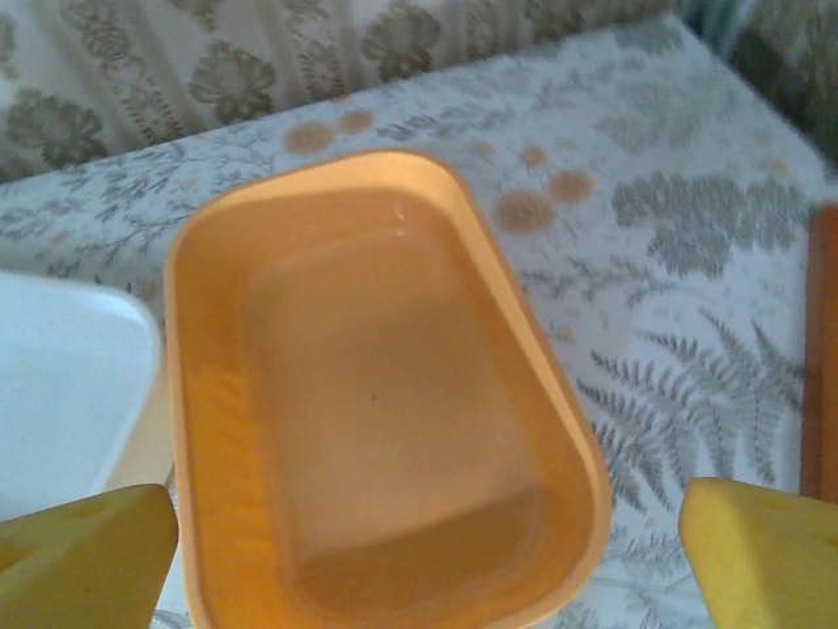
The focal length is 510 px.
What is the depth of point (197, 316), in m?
0.266
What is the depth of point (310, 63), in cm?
41.3
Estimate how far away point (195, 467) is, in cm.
21.2
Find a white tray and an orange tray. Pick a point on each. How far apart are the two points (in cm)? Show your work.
White tray: at (83, 419), depth ≈ 28.8 cm
Orange tray: at (390, 465), depth ≈ 26.2 cm
Gap in the image plane ≈ 17.8 cm
Depth gap = 28.8 - 26.2 = 2.6 cm
Straight-line distance = √(gap in the image plane² + depth gap²) = √(17.8² + 2.6²) = 18.0 cm
